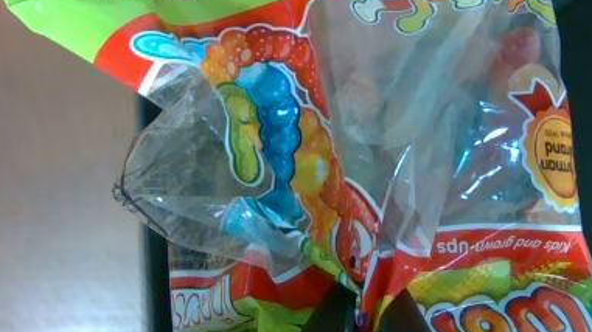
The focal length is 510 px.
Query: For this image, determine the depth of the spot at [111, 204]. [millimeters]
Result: 248
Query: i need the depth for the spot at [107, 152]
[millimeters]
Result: 247
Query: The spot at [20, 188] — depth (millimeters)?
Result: 245
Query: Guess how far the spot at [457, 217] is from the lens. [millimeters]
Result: 104
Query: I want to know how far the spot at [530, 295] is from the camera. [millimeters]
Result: 101
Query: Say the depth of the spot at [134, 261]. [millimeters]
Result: 249
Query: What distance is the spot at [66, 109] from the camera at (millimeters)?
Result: 245
